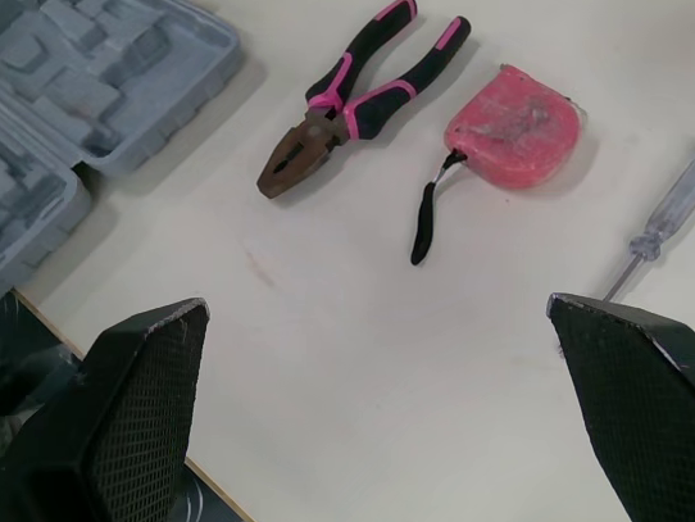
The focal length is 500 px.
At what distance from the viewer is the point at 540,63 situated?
287 millimetres

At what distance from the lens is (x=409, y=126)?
11.05 inches

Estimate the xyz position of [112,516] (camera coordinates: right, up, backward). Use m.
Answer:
(-0.028, -0.031, -0.059)

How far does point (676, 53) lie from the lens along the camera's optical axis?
27.8 centimetres

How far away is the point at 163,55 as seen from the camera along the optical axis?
32.5 cm

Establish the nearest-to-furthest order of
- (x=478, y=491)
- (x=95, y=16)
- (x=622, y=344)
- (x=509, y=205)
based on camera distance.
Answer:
(x=622, y=344) < (x=478, y=491) < (x=509, y=205) < (x=95, y=16)

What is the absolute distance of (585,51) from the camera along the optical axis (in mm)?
286

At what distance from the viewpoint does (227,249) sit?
0.265 m

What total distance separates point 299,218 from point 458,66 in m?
0.130

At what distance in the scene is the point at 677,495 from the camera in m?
0.066

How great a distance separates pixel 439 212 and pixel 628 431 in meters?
0.188

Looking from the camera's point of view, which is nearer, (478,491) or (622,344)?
(622,344)

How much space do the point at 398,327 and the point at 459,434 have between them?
5.4cm

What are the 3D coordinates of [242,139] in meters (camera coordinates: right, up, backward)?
(-0.061, 0.070, -0.293)

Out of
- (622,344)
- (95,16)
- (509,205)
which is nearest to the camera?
(622,344)

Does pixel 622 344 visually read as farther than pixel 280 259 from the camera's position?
No

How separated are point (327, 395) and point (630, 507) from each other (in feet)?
0.530

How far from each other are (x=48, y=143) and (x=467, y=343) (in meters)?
0.260

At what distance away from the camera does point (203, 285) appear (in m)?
0.258

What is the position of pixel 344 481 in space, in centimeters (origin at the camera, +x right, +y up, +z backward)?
(-0.1, -9.4, -21.2)

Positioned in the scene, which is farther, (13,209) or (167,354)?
(13,209)

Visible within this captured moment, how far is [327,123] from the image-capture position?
0.274 metres

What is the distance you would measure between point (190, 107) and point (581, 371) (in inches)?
10.65
